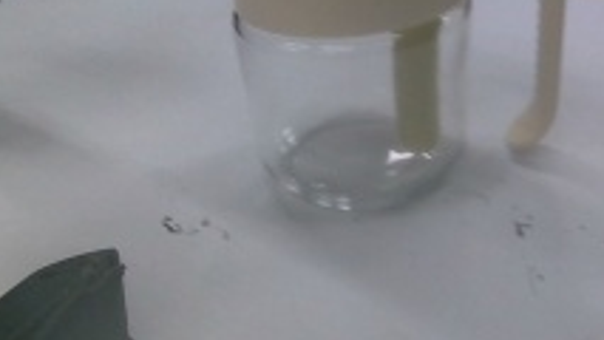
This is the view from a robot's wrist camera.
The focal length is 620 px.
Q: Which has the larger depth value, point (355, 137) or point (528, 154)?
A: point (528, 154)
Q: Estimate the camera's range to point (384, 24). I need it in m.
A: 0.188 meters
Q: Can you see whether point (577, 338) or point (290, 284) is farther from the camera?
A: point (290, 284)
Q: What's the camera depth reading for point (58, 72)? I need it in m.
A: 0.382 meters
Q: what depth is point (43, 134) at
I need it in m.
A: 0.318 meters
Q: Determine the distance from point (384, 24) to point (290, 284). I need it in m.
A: 0.088 meters
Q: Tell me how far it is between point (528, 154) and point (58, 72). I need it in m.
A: 0.276 meters
